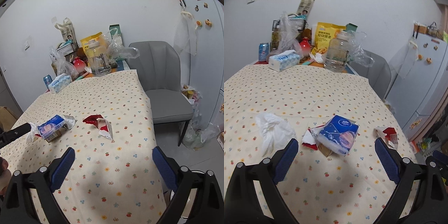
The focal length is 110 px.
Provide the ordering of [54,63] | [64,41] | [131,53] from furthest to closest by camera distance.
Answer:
[64,41], [54,63], [131,53]

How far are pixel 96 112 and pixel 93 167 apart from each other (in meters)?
0.170

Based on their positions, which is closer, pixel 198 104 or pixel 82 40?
pixel 82 40

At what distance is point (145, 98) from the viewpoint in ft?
1.064

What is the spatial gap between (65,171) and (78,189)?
0.103m

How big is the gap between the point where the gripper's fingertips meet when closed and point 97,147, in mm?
93

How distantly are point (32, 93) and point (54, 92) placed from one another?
40.86 inches

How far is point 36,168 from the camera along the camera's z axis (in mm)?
186

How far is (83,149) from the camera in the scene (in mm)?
213

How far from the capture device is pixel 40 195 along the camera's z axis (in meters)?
0.038

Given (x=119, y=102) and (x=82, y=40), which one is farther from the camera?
(x=82, y=40)

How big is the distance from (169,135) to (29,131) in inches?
44.99

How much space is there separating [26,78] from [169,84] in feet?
5.773

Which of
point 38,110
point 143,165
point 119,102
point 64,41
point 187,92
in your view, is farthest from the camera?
point 187,92

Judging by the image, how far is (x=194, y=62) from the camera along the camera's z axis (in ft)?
2.464

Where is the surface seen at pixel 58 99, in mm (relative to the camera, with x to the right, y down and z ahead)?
(-267, -67, 484)

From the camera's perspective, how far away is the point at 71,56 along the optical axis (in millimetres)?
802

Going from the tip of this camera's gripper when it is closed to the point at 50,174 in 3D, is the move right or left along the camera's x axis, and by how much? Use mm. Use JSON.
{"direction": "left", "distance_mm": 49}

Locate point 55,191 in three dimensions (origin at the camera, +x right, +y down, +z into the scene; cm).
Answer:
(-11.0, 15.1, 13.9)

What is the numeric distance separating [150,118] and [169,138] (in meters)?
0.899

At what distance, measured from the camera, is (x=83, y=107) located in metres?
0.350

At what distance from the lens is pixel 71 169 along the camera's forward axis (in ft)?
0.578

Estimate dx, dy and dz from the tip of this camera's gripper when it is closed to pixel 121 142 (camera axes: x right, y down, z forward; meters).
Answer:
(0.017, 0.017, 0.080)

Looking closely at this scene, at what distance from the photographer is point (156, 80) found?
0.884 metres

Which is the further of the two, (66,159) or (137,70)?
(137,70)

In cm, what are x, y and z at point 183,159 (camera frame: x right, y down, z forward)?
(65.2, 42.6, 73.7)

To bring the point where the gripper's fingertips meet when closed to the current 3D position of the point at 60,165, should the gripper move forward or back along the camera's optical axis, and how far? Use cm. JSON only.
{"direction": "back", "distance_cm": 5.4}
